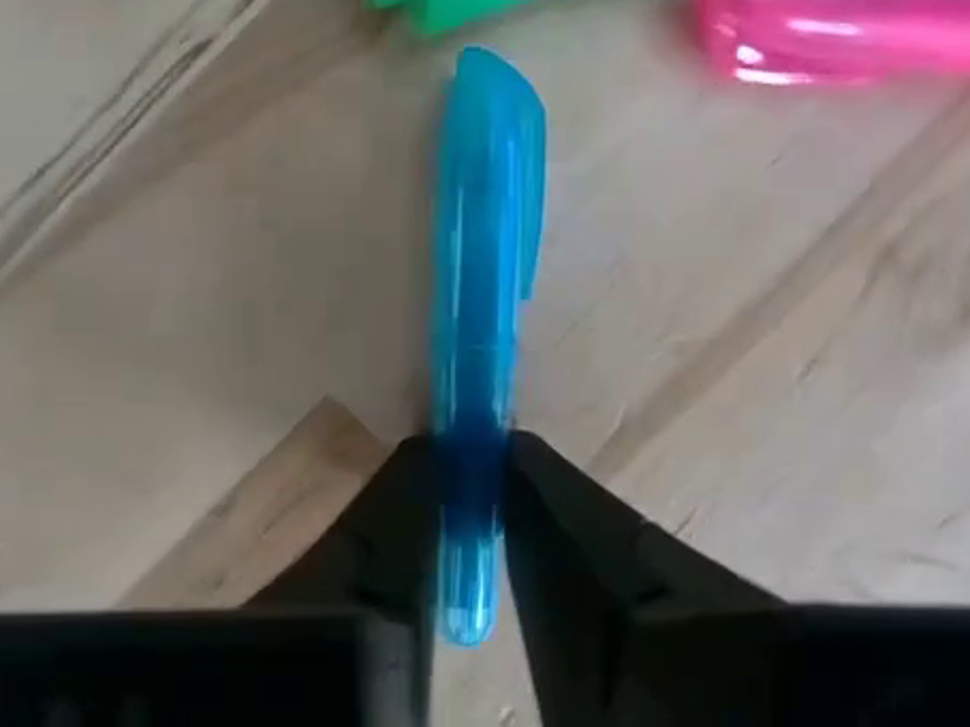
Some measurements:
| direct distance the blue marker near [488, 227]–the pink marker near [806, 22] | 4.3 cm |
| object width the blue marker near [488, 227] | 1.0 cm |
| the blue marker near [488, 227] estimated length | 7.4 cm |
